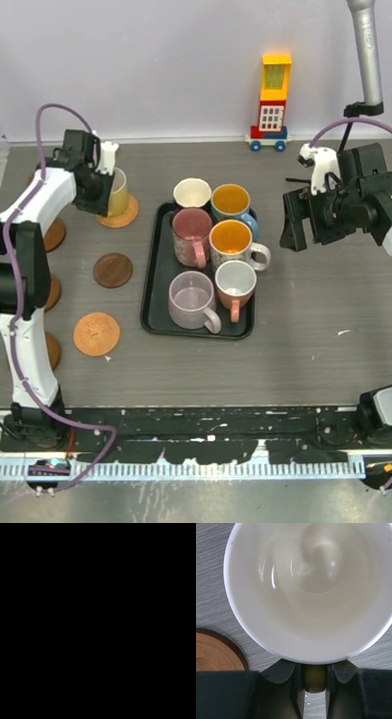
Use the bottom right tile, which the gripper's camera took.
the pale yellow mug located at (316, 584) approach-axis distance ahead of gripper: 0.058 m
